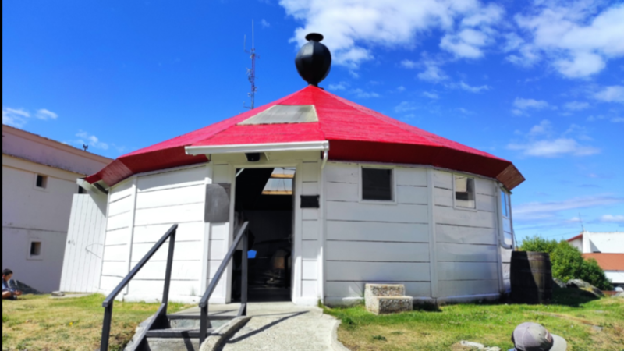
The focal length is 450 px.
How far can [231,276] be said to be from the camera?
26.4 feet

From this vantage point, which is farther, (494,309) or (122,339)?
(494,309)

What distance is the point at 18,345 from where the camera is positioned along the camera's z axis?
5.54m

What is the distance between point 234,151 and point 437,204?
12.8ft

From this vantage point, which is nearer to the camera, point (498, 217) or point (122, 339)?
point (122, 339)

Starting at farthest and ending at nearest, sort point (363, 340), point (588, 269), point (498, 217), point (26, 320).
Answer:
point (588, 269)
point (498, 217)
point (26, 320)
point (363, 340)

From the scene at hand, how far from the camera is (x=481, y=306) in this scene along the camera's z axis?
27.0ft

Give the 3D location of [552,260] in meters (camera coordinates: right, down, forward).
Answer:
(13.44, 4.73, 25.31)

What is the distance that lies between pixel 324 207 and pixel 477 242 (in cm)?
354

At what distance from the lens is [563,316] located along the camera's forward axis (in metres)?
7.02

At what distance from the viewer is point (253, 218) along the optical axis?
15.5m

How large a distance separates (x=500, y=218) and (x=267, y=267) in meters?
6.19

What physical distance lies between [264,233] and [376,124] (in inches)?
288

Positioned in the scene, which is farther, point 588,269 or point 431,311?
point 588,269

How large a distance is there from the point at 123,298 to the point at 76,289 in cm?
388

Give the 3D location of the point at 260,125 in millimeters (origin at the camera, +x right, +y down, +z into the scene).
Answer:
(-1024, -993, 8945)

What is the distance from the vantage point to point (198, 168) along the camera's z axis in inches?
336

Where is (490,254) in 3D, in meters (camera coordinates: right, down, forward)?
(3.72, 1.65, 9.47)

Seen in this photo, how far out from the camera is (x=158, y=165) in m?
9.23

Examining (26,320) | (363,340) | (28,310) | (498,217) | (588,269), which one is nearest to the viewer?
(363,340)

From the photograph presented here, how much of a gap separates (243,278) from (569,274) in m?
24.4

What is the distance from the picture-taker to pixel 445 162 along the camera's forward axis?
8742 millimetres

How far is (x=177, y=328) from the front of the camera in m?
5.64
